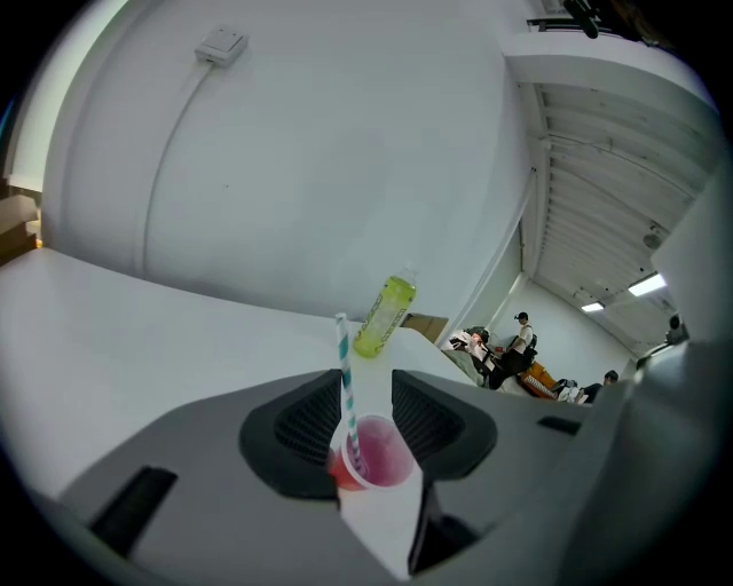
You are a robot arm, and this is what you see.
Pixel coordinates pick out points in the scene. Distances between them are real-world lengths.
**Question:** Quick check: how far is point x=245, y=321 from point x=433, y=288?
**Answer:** 89.3cm

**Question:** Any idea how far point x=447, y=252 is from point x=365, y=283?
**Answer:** 49.5cm

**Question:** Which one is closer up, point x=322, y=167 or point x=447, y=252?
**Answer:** Point x=322, y=167

